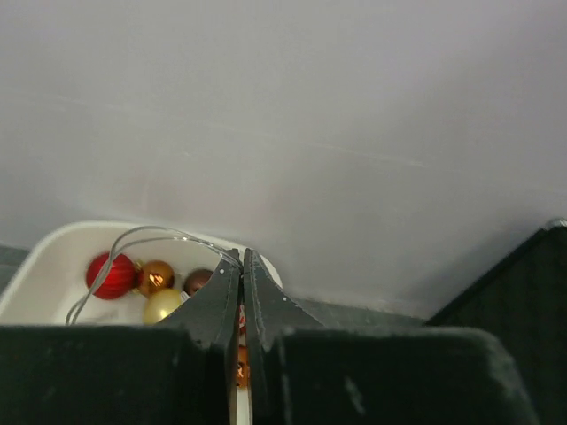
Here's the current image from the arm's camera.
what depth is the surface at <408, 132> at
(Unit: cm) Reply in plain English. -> The surface at <408, 132> sits 34.9 cm from the camera.
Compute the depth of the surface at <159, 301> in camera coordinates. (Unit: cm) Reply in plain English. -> The range from the camera to the surface at <159, 301> is 40.7 cm.
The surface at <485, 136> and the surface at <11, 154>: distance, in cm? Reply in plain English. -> The surface at <485, 136> and the surface at <11, 154> are 45.4 cm apart.
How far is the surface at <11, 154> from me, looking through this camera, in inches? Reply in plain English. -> The surface at <11, 154> sits 14.3 in from the camera.
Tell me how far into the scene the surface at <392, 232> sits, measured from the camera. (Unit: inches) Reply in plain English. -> The distance from the camera to the surface at <392, 232> is 17.4 in.
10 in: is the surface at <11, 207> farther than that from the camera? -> yes
